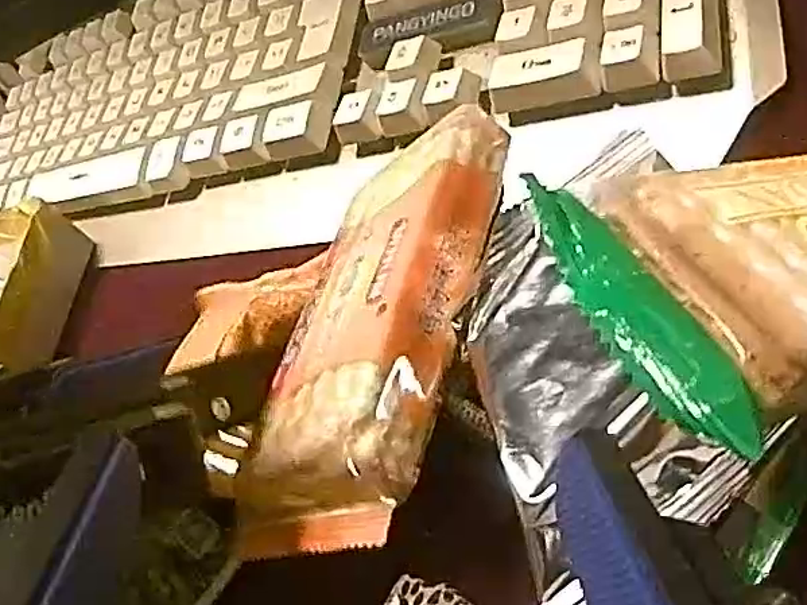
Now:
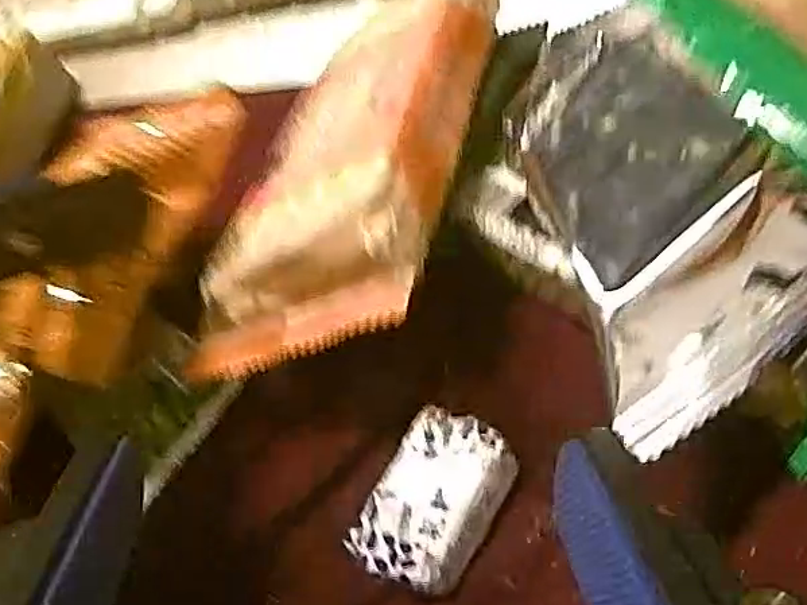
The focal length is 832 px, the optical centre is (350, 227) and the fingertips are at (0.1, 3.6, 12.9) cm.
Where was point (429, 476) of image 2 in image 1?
out of view
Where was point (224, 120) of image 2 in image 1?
[244, 319]
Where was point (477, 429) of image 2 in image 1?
[445, 595]
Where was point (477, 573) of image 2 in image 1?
out of view
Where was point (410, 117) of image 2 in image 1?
[407, 300]
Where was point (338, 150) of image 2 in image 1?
[343, 342]
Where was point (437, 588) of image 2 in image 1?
out of view
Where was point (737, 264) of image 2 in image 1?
[649, 459]
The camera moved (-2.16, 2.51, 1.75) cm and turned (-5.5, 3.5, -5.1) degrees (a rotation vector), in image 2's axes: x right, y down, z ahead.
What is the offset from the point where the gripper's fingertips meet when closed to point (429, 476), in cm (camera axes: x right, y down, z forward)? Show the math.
Same point in image 1: out of view, so can't triangulate
Depth by eye ~ 15.7 cm
Right of the camera ~ 1.6 cm
Down from the camera ~ 4.9 cm
From the fingertips = (right, down, depth) - fingertips = (1.6, 4.9, 15.7) - (0.1, 3.6, 12.9) = (1.5, 1.3, 2.8) cm
Between the fingers? no
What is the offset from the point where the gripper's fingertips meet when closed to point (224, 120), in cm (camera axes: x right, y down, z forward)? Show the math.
Same point in image 1: (244, 319)
Lens distortion: small
With the camera's turn undone = (244, 319) rotated by (5.5, -3.5, 5.1) degrees = (188, 227)
Parallax in y = 227 - 120 = 107 px
Pixels from centre = 227 - 227 = 0 px
Depth = (focal length * move down - pixels from centre * move ahead) / parallax = (832 * 2.51 - 0 * 1.75) / 107 = (2088.32 - 0) / 107 = 2088.32 / 107 = 19.5 cm
Right of the camera = (x - centre x) * depth / focal length = (224 - 350) * 19.5 / 832 = -3.0 cm
Down from the camera = (y - centre y) * depth / focal length = (120 - 227) * 19.5 / 832 = -2.5 cm
From the fingertips = (right, down, depth) - fingertips = (-3.0, -2.5, 19.5) - (0.1, 3.6, 12.9) = (-3.1, -6.1, 6.6) cm
Between the fingers? no
